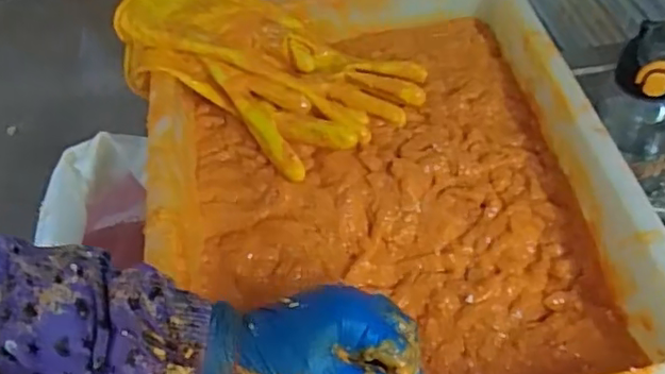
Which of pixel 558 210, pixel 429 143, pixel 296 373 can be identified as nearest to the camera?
pixel 296 373

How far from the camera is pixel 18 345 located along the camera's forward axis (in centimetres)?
37.5

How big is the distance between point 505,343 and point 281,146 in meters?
0.284

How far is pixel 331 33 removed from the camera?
78.7 centimetres

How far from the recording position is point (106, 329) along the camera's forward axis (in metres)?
0.374

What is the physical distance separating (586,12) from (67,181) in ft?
3.958

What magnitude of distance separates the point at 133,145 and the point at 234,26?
26.0cm

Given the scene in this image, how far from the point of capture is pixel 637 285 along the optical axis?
0.463m

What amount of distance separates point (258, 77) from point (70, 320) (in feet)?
1.162

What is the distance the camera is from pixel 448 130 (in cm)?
64.6

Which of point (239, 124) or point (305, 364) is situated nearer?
point (305, 364)

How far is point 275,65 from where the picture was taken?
714 millimetres

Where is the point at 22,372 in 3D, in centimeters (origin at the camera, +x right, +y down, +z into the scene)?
(-18.2, 11.0, 37.8)

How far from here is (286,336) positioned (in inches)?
15.46

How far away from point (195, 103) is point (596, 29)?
112.6 cm

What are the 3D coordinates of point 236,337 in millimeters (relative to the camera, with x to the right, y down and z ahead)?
(-59, 94, 391)

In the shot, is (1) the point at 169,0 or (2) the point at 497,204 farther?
(1) the point at 169,0

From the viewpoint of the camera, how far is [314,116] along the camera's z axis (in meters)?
0.647

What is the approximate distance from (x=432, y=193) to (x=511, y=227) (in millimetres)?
80

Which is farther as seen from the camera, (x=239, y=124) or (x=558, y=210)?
(x=239, y=124)

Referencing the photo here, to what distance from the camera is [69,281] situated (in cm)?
39.5

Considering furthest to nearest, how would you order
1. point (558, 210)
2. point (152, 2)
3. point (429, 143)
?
point (152, 2), point (429, 143), point (558, 210)

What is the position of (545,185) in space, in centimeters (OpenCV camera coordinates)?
(20.0, -0.1, 58.3)
